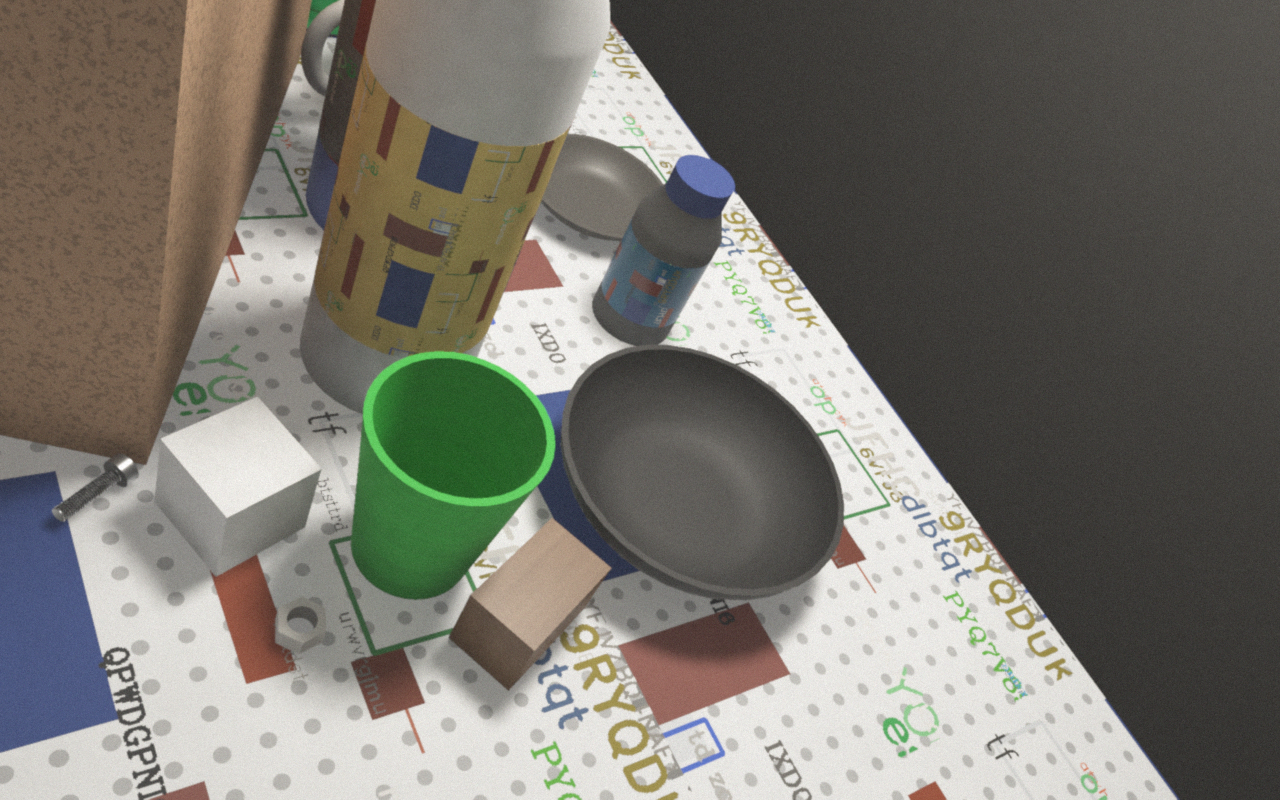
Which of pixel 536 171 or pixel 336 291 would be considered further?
pixel 336 291

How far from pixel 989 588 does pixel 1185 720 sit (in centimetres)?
32.6

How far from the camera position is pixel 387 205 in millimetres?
378

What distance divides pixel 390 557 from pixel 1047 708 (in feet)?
1.024

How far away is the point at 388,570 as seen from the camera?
39.0 centimetres

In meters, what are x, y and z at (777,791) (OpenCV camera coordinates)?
(0.053, 0.152, 0.413)

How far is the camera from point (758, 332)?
59.4 cm

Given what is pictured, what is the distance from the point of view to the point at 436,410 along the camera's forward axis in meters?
0.402

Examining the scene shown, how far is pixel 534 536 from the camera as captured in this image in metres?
0.407

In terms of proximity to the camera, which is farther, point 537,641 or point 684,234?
point 684,234

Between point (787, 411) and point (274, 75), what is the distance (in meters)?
0.287

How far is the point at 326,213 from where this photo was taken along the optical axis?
0.509m

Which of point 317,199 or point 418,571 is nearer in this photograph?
point 418,571

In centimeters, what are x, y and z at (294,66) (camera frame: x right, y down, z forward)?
(-18.8, -18.1, 58.0)

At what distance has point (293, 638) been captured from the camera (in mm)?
370

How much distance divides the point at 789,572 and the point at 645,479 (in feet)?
0.253

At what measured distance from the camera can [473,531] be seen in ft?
1.198
